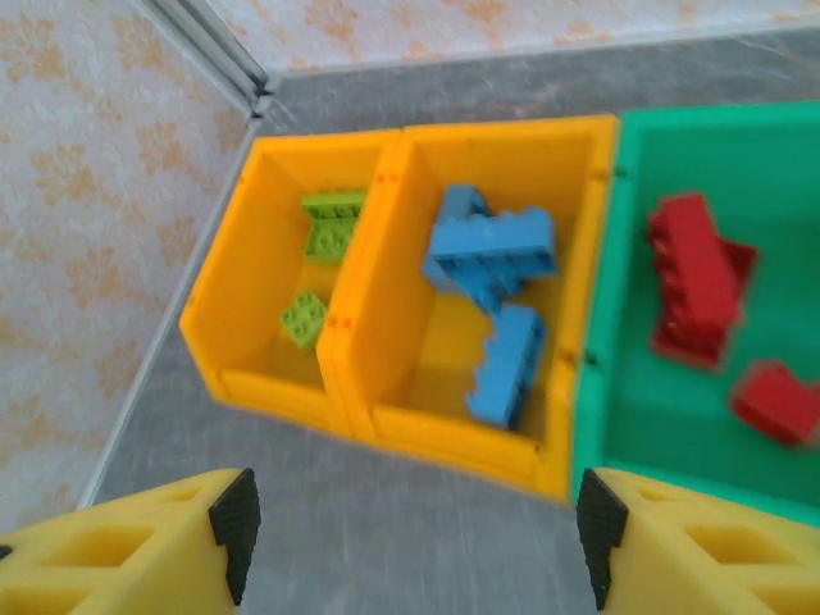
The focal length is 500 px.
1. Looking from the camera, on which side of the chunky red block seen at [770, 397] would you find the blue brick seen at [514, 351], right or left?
left
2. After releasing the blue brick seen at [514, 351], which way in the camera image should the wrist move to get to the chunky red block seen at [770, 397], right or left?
right
